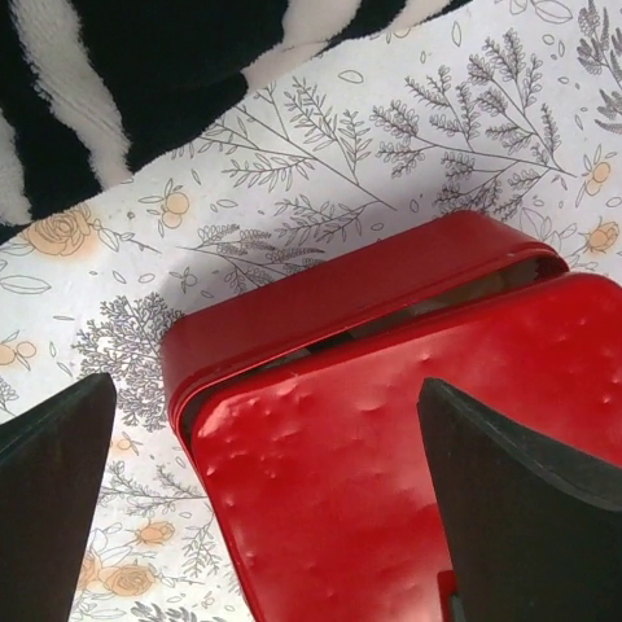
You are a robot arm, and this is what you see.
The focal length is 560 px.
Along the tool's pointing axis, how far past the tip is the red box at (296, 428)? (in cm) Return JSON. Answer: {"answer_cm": 2.5}
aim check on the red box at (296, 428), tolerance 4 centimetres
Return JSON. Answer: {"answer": false}
